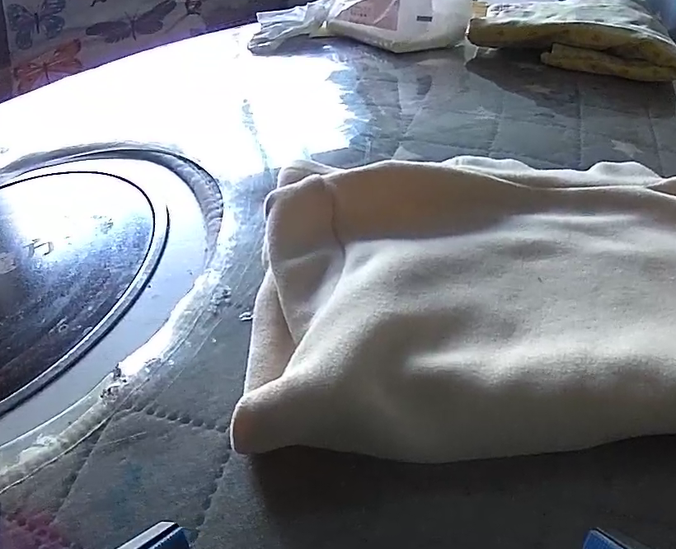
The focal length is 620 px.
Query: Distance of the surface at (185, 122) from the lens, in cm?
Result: About 42.4 centimeters
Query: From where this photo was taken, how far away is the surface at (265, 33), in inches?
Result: About 22.4 inches
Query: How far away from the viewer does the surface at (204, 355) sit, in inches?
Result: About 9.1 inches
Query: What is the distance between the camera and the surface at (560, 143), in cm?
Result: About 35.8 centimeters
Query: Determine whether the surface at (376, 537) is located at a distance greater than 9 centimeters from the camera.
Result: Yes
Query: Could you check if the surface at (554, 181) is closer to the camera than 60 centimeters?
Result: Yes
